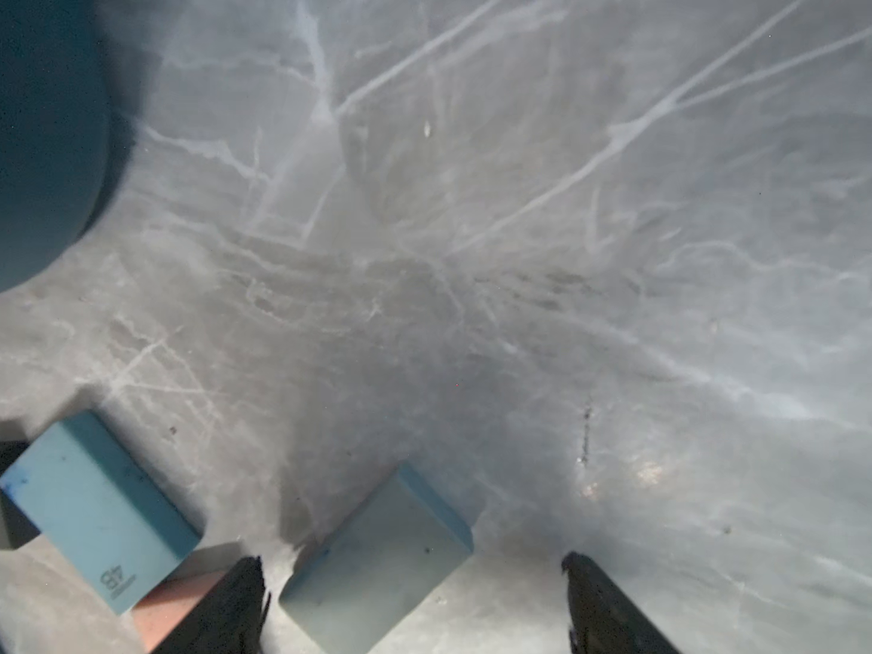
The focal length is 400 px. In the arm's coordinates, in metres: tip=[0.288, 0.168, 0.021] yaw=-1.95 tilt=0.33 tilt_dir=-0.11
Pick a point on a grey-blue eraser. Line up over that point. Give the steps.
Grey-blue eraser: pixel (401, 544)
Going straight down, the gripper lands at: (417, 578)
Gap right in the image ≈ -0.003 m
Gap up in the image ≈ 0.007 m
Image right, in the arm's axes = (cos(yaw), sin(yaw)) = (cos(-1.95), sin(-1.95)) = (-0.370, -0.929)
Image up, in the arm's axes = (-sin(yaw), cos(yaw)) = (0.929, -0.370)
Move = gap right × image right + gap up × image up = -0.003 × (-0.370, -0.929) + 0.007 × (0.929, -0.370) = (0.008, 0.000) m
Goal = tip + move = (0.288, 0.168) + (0.008, 0.000) = (0.296, 0.168) m
Distance to move = √(0.008² + 0.000²) = 0.008 m
Lined up before moving (within 0.02 m)? 0.008 < 0.02, so yes
